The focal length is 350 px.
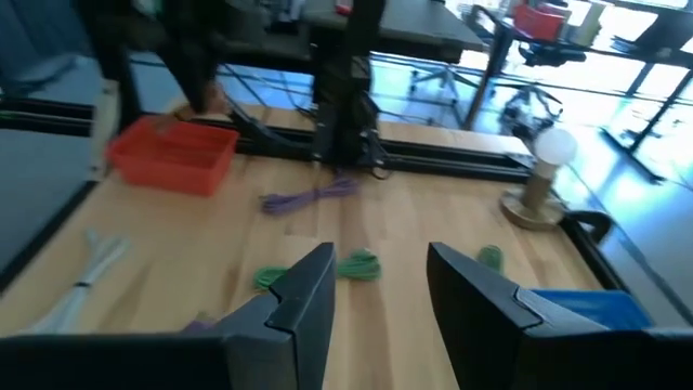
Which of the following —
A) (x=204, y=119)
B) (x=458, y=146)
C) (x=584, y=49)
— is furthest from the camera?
(x=584, y=49)

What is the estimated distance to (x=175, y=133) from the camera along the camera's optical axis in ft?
1.850

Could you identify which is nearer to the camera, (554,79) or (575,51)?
(575,51)

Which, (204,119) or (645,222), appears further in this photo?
(645,222)

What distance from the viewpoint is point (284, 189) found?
55.9 centimetres

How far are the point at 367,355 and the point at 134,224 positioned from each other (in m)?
0.341

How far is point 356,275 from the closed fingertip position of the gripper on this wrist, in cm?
34.5

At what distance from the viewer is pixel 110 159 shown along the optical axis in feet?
1.569

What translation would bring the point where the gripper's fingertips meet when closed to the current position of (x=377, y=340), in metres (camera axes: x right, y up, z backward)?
(0.016, -0.142, -0.277)

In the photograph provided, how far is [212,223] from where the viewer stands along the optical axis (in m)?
0.480

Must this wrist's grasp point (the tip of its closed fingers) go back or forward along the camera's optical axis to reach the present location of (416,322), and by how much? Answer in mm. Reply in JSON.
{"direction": "forward", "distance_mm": 302}

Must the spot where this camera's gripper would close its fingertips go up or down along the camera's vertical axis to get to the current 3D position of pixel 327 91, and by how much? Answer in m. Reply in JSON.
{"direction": "up", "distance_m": 0.183}

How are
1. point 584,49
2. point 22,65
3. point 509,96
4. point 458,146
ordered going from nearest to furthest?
point 458,146
point 584,49
point 22,65
point 509,96

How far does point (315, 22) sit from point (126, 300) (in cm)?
71.3

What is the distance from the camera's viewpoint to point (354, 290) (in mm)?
432

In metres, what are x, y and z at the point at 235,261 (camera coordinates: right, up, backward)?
(-0.147, -0.083, -0.437)

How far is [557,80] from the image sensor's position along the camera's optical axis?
3.648 meters

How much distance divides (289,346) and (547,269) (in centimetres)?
54.7

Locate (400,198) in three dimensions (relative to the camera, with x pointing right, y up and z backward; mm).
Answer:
(78, -5, -584)

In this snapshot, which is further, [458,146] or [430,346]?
[458,146]

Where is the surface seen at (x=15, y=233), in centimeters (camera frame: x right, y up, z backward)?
(-42.2, -4.7, -43.4)

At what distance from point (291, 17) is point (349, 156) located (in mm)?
574

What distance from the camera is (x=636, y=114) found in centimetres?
355.7

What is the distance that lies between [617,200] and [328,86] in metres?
2.580

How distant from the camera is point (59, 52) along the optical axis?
259.3 cm

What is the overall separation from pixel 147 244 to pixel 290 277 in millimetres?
435

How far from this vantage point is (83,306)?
36.4 cm
